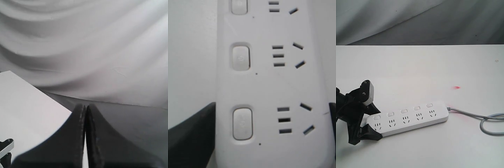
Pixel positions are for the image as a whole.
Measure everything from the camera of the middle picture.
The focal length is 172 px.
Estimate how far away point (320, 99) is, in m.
0.114
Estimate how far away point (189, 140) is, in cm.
8.6
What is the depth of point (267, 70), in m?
0.115
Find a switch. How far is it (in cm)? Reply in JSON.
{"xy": [242, 123], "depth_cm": 10.5}
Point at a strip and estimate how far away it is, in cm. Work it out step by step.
Pixel: (266, 87)
Edges: (217, 84), (325, 84)
Span in pixels = 325 - 217 = 108 px
True span ≈ 7.2 cm
Depth = focal length * true span / span in pixels = 172 * 7.2 / 108 = 11.5 cm
